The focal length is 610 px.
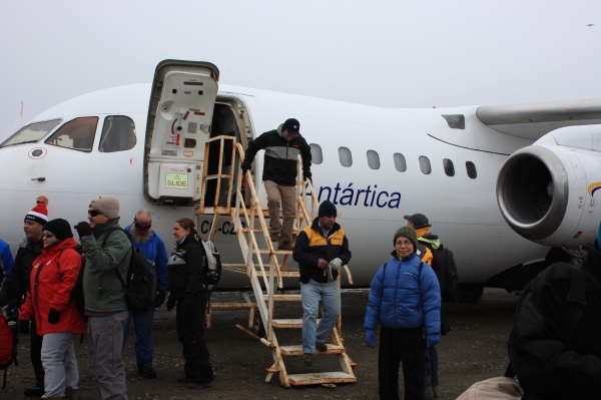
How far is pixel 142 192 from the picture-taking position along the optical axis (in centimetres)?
779

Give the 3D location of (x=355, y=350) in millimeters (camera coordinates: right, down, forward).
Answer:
(730, 2010, 8180)

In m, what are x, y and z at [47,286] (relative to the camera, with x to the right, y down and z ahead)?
(-2.17, 0.74, 5.24)

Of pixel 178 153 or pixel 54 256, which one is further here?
pixel 178 153

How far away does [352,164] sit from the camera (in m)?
9.19

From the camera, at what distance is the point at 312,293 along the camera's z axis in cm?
643

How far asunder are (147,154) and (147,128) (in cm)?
33

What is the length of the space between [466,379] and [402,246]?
2.59m

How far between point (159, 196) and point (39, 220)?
69.4 inches

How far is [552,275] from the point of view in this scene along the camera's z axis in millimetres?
2480

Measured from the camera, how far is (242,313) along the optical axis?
11.6 m

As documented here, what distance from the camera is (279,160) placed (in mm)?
7750

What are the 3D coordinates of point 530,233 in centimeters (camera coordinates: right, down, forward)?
(335, 48, 891)

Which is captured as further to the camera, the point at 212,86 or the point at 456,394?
the point at 212,86

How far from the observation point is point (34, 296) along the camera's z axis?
5.32 metres

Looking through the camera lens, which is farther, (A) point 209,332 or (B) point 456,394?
(A) point 209,332

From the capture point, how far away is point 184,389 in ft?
20.0

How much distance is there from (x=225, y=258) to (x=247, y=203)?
2.71 ft

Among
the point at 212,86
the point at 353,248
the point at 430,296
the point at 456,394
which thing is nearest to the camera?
the point at 430,296

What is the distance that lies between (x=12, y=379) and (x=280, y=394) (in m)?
2.83

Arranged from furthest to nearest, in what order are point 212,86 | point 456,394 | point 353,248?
point 353,248
point 212,86
point 456,394

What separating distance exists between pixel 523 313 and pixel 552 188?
23.7ft

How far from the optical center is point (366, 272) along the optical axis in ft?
31.5
